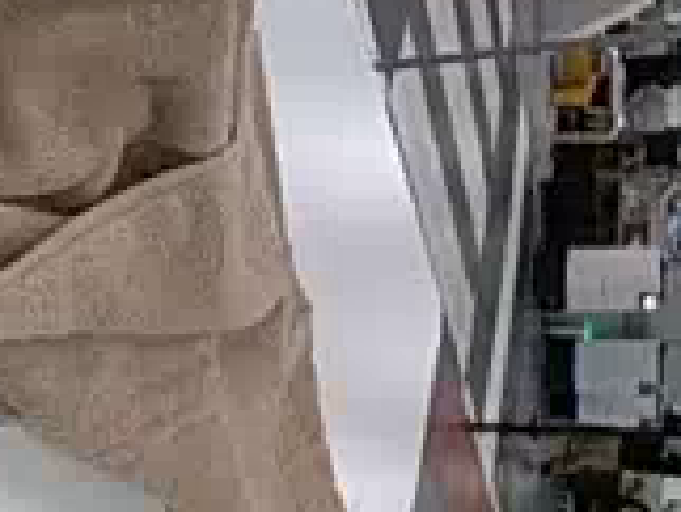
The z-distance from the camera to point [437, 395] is 493.2 cm.
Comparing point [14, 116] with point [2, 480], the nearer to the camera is point [14, 116].
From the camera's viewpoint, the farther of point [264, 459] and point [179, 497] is point [264, 459].
